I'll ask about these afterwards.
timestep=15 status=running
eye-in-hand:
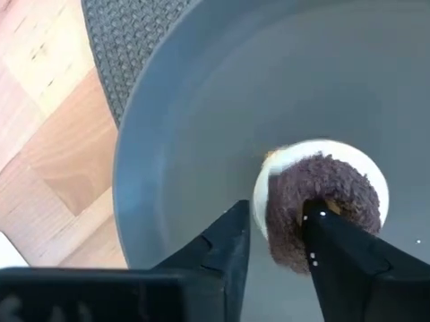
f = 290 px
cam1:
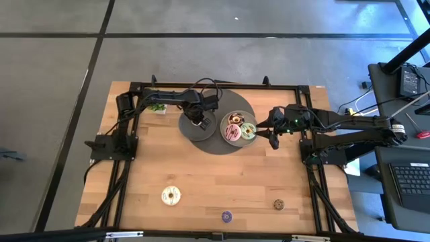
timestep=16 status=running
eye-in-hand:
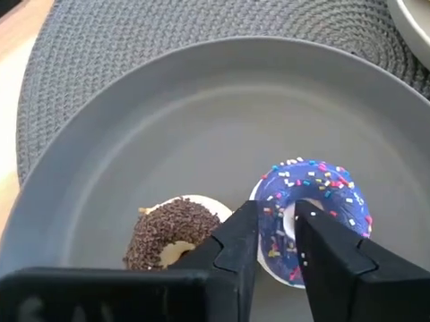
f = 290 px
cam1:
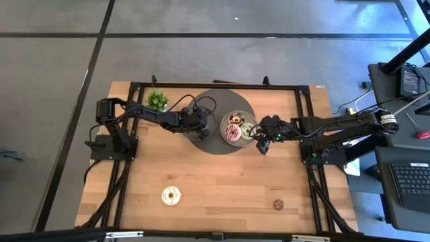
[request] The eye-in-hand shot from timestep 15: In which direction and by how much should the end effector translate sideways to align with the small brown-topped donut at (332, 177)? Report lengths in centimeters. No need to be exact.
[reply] right by 2 centimeters
